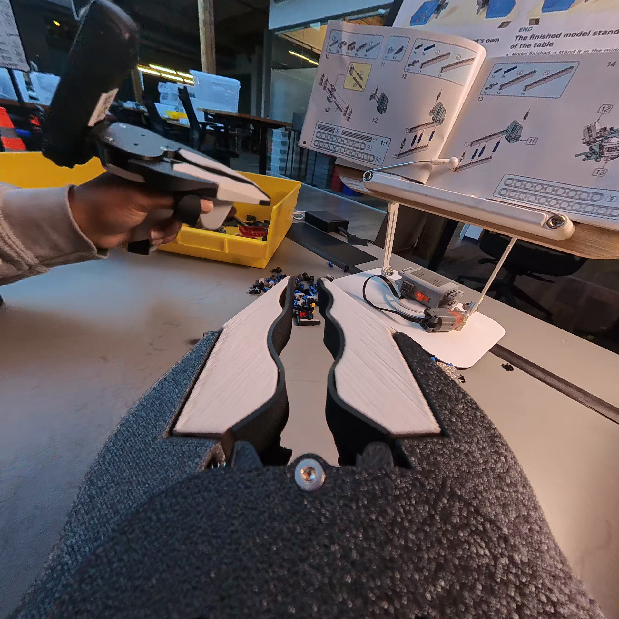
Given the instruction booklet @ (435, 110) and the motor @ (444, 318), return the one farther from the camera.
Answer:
motor
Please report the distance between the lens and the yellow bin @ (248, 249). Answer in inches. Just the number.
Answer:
15.6
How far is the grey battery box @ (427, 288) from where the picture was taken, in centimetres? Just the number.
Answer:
36.6
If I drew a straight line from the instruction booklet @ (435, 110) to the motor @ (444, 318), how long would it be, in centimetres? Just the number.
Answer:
22.8
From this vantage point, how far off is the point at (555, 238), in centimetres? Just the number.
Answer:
23.0
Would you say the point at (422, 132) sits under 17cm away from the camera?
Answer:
no
